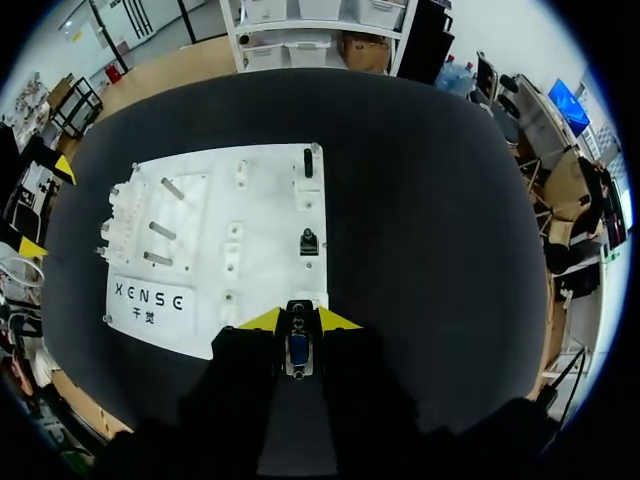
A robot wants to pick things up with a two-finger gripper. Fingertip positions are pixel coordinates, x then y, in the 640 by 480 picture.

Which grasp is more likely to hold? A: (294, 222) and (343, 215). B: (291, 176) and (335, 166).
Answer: B

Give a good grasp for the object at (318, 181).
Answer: [[291, 180], [335, 171]]

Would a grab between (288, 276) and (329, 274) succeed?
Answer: No

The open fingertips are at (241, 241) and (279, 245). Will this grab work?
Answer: No

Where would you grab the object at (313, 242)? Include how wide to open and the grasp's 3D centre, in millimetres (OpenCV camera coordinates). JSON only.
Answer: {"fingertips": [[289, 246], [329, 247]], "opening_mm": 38, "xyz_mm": [1, 12, 202]}

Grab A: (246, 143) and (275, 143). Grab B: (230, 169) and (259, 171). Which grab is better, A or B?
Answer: B

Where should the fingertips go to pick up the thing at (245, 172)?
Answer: [[229, 170], [259, 170]]

